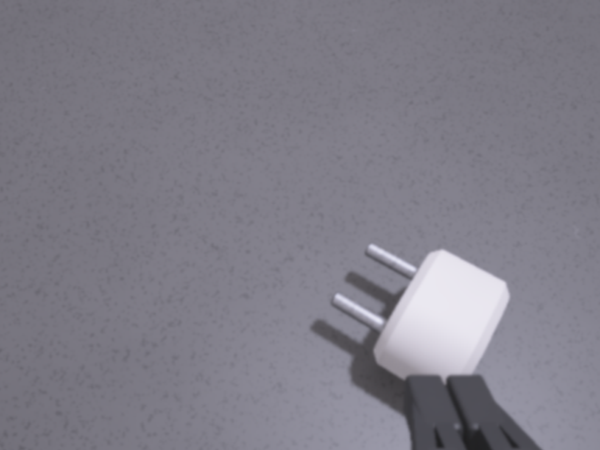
Q: distance between the surface at 170,130 and the charger seen at 432,315? A rough figure will do. Don't use digits.
Answer: Twelve centimetres.
How far from the camera would you say the charger seen at 432,315 is? A rough figure will do. Don't use digits.
Answer: Fourteen centimetres.
Is the surface at 315,139 at a shallower depth than the surface at 540,435?
Answer: No.
Need to know how much deeper the surface at 515,190 is than the surface at 105,267. A rough figure will do. Don't use digits.
Answer: Three centimetres.
Can you see whether the surface at 589,407 or the surface at 170,130 is farther from the camera?
Answer: The surface at 170,130.
